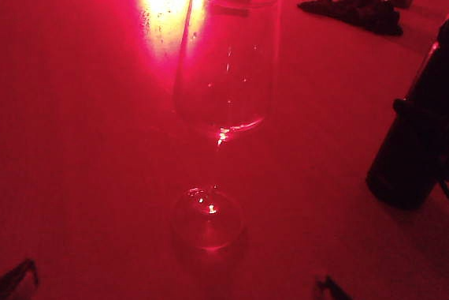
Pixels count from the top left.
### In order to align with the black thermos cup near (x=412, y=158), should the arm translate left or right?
Right.

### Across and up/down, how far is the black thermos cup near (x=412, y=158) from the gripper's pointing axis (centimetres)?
Right 20.9 centimetres, down 11.5 centimetres.

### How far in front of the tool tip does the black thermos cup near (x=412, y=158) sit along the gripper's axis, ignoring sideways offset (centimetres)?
23.8 centimetres.

